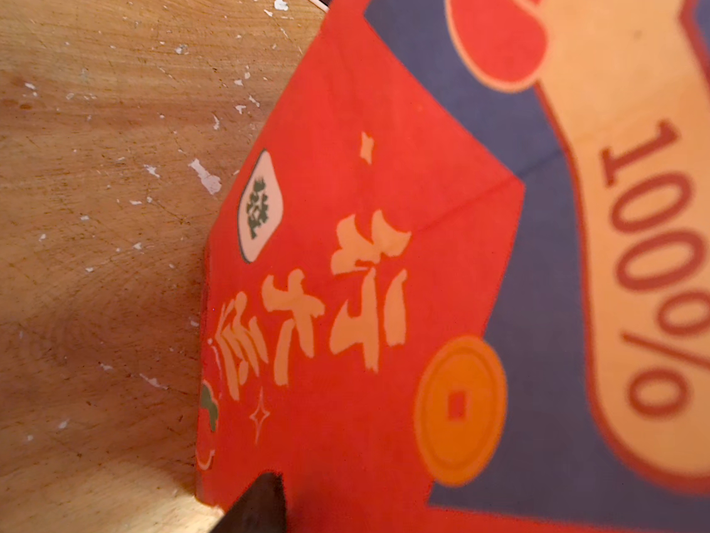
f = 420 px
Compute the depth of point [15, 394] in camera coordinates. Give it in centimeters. approx. 18.1 cm
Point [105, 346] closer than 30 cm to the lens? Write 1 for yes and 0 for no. 1
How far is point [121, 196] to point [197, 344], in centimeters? approx. 7.4 cm
